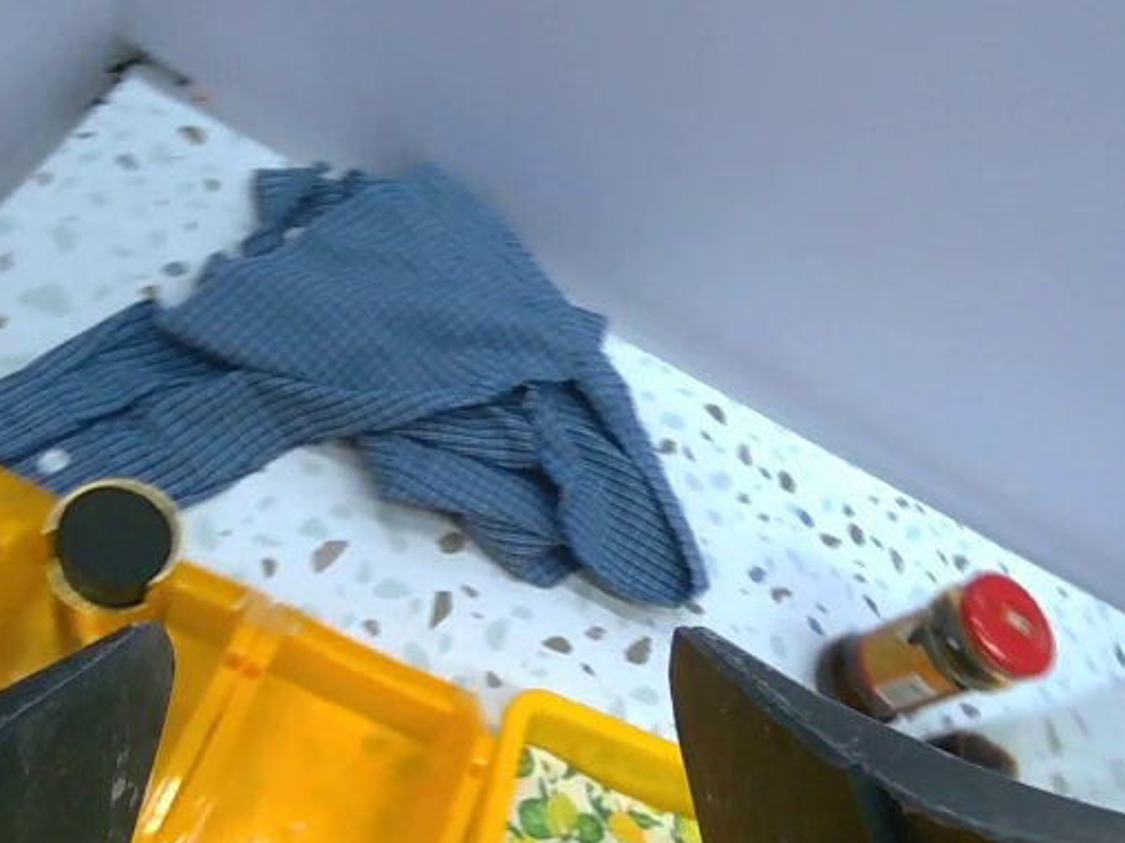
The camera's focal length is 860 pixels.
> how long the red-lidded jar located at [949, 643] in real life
135 millimeters
